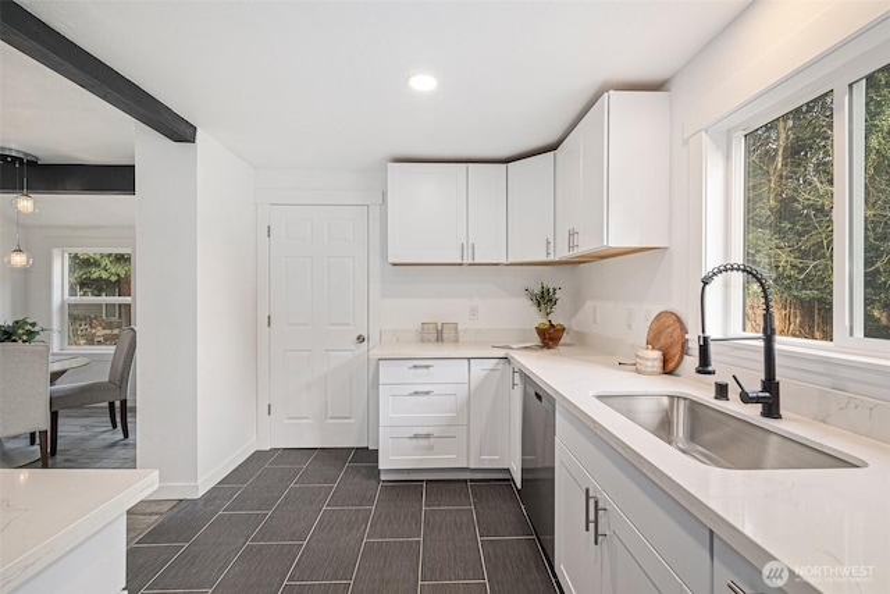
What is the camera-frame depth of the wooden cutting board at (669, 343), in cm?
209.0
